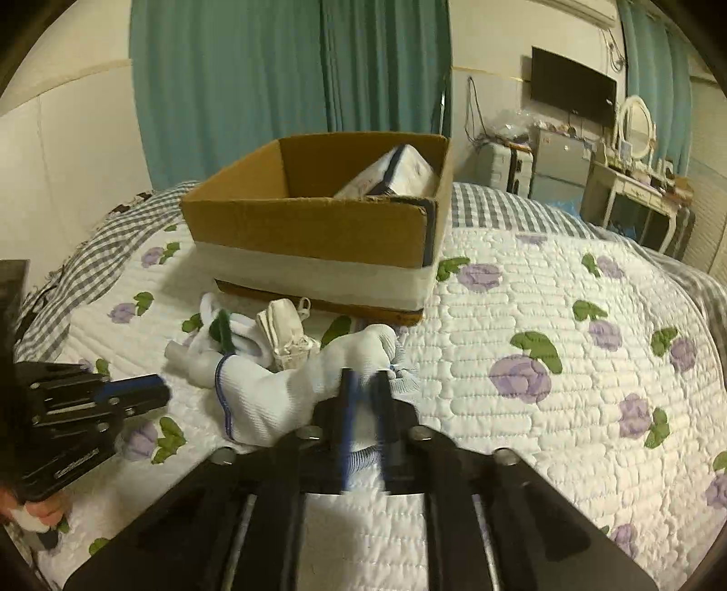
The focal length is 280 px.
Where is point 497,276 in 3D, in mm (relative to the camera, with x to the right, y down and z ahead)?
(134, -28, 256)

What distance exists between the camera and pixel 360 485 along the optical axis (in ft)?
0.439

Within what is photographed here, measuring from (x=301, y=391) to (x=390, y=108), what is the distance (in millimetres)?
2150

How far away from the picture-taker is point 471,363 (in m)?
0.194

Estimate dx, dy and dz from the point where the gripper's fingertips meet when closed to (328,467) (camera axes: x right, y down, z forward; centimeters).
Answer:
(-1.1, 0.9, -6.1)

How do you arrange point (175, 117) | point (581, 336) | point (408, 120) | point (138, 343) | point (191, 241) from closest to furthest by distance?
point (581, 336) → point (138, 343) → point (191, 241) → point (175, 117) → point (408, 120)

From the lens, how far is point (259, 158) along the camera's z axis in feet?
0.946

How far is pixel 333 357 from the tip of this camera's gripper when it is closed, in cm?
3.0

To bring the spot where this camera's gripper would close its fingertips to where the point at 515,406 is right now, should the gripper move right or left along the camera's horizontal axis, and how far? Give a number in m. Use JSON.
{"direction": "right", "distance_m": 0.103}

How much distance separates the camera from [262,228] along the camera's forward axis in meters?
0.186

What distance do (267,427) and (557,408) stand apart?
0.195m

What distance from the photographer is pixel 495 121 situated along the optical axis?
4.891 feet

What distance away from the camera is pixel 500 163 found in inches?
53.00

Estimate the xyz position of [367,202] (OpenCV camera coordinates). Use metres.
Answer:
(0.003, -0.059, 0.155)

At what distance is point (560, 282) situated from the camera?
239 mm

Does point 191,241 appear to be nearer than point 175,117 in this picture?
Yes

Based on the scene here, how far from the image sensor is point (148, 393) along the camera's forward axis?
143 mm

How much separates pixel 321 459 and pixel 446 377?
140 mm

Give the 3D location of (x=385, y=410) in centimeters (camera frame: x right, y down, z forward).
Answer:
(0.8, 3.8, 9.6)

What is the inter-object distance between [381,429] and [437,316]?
162 millimetres

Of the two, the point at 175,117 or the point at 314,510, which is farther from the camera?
the point at 175,117

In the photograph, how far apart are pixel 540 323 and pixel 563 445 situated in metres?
0.108

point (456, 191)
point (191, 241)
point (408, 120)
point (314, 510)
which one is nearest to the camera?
point (314, 510)

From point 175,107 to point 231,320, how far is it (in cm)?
101.6

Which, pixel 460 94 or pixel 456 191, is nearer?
pixel 456 191

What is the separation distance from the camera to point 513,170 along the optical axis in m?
1.344

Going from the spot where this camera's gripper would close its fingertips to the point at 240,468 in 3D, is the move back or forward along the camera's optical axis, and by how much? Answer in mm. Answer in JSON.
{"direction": "back", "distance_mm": 66}
